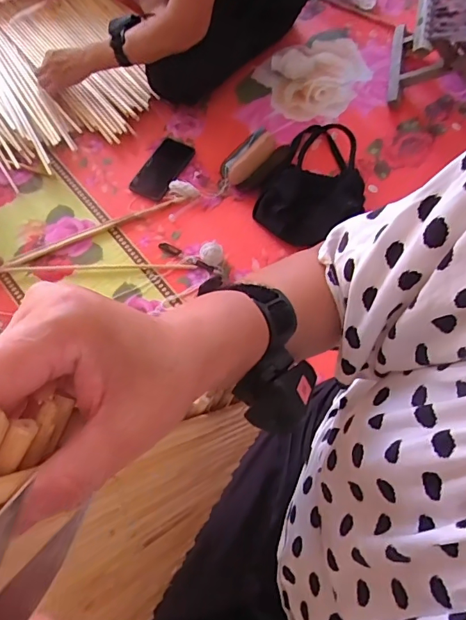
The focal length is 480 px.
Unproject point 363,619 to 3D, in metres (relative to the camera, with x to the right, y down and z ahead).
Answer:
(0.090, 0.214, 0.329)

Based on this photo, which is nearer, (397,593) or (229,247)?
(397,593)

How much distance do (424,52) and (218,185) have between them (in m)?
0.570

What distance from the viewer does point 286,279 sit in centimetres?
36.9

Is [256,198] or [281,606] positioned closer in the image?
[281,606]

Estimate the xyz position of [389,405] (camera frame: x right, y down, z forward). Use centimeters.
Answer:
(10.9, 6.6, 33.1)

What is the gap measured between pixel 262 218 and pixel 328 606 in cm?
69.5

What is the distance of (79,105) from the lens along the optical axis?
3.447 ft

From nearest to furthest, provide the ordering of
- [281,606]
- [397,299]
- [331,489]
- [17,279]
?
1. [397,299]
2. [331,489]
3. [281,606]
4. [17,279]

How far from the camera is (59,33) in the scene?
114.2 cm

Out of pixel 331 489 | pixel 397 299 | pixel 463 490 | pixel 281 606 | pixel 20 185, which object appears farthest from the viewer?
pixel 20 185

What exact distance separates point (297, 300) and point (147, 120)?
0.850m

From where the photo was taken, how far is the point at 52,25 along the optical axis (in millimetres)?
1133

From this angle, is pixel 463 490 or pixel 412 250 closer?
pixel 463 490

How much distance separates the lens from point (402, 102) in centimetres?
115.2

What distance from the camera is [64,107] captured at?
1.054 metres

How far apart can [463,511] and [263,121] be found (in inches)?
40.70

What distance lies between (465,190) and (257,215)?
2.295 feet

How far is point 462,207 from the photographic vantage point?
0.256 meters

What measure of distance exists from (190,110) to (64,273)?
1.549 ft

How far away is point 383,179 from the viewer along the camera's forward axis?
3.493ft

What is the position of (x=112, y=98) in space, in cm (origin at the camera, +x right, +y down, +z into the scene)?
(-26.8, -47.3, 106.4)

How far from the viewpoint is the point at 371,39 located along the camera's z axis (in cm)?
127.2
